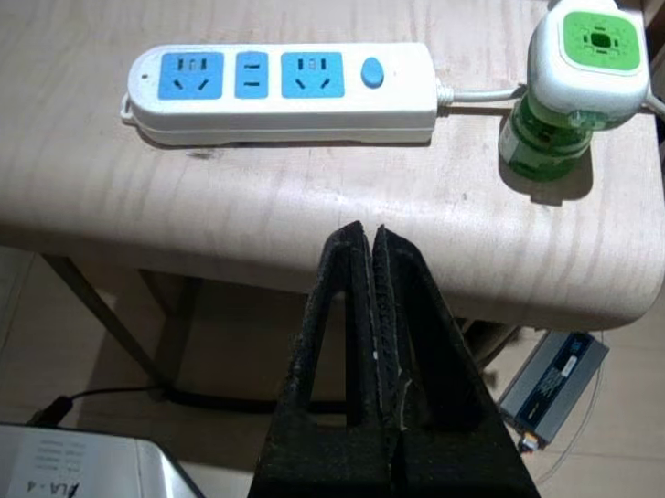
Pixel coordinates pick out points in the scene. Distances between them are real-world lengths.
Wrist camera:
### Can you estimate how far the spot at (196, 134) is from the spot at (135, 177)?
approximately 4.3 cm

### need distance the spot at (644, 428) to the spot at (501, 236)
approximately 95.7 cm

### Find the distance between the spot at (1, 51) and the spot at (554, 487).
approximately 105.4 cm

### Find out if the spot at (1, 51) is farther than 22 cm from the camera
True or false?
true

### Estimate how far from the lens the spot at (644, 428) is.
approximately 108.5 cm

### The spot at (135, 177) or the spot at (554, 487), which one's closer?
the spot at (135, 177)

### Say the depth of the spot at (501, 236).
approximately 33.1 cm

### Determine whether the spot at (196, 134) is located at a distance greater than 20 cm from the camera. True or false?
true

